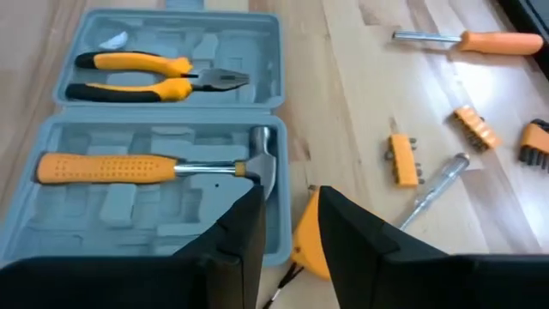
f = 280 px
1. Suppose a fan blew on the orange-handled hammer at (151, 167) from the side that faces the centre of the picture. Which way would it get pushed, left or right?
left
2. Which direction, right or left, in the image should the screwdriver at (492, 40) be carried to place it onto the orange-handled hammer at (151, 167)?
left
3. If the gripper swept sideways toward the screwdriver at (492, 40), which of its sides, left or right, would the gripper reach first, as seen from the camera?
left
